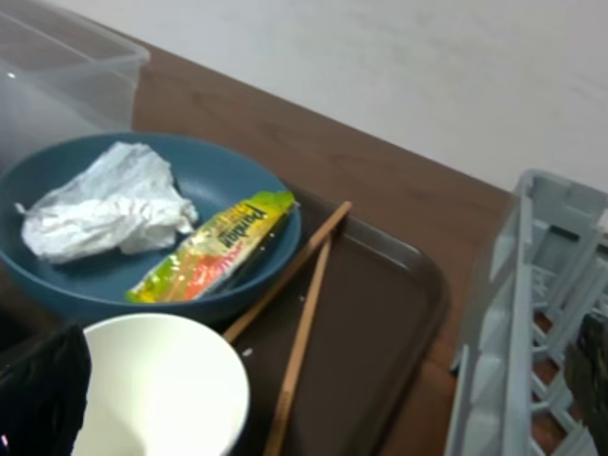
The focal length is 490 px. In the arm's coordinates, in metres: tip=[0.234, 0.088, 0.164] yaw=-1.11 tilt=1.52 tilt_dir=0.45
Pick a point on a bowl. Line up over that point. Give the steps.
Bowl: at (91, 274)
Spot straight below the gripper: below the picture
Error right in the picture: about -0.124 m
Error up in the picture: about 0.187 m
Picture right, in the arm's axes = (cos(yaw), sin(yaw)) = (cos(-1.11), sin(-1.11)) = (0.445, -0.896)
Picture up, in the arm's axes = (-sin(yaw), cos(yaw)) = (0.896, 0.445)
Move = error right * picture right + error up * picture up = -0.124 * (0.445, -0.896) + 0.187 * (0.896, 0.445) = (0.112, 0.194) m
Target = tip + move = (0.234, 0.088) + (0.112, 0.194) = (0.346, 0.282) m
Length of the move = sqrt(0.112^2 + 0.194^2) = 0.224 m
Lined up before the move (within 0.02 m)? 0.224 >= 0.02, so no
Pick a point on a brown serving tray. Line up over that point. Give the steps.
Brown serving tray: at (383, 299)
Spot straight below the gripper: below the picture
Error right in the picture: about 0.080 m
Error up in the picture: about 0.222 m
Picture right, in the arm's axes = (cos(yaw), sin(yaw)) = (cos(-1.11), sin(-1.11)) = (0.445, -0.896)
Picture up, in the arm's axes = (-sin(yaw), cos(yaw)) = (0.896, 0.445)
Move = error right * picture right + error up * picture up = 0.080 * (0.445, -0.896) + 0.222 * (0.896, 0.445) = (0.235, 0.027) m
Target = tip + move = (0.234, 0.088) + (0.235, 0.027) = (0.469, 0.115) m
Length of the move = sqrt(0.235^2 + 0.027^2) = 0.237 m
Lined up before the move (within 0.02 m)? 0.237 >= 0.02, so no
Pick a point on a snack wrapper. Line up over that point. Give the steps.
Snack wrapper: at (209, 256)
Spot straight below the gripper: below the picture
Error right in the picture: about -0.050 m
Error up in the picture: about 0.202 m
Picture right, in the arm's axes = (cos(yaw), sin(yaw)) = (cos(-1.11), sin(-1.11)) = (0.445, -0.896)
Picture up, in the arm's axes = (-sin(yaw), cos(yaw)) = (0.896, 0.445)
Move = error right * picture right + error up * picture up = -0.050 * (0.445, -0.896) + 0.202 * (0.896, 0.445) = (0.159, 0.135) m
Target = tip + move = (0.234, 0.088) + (0.159, 0.135) = (0.393, 0.223) m
Length of the move = sqrt(0.159^2 + 0.135^2) = 0.209 m
Lined up before the move (within 0.02 m)? 0.209 >= 0.02, so no
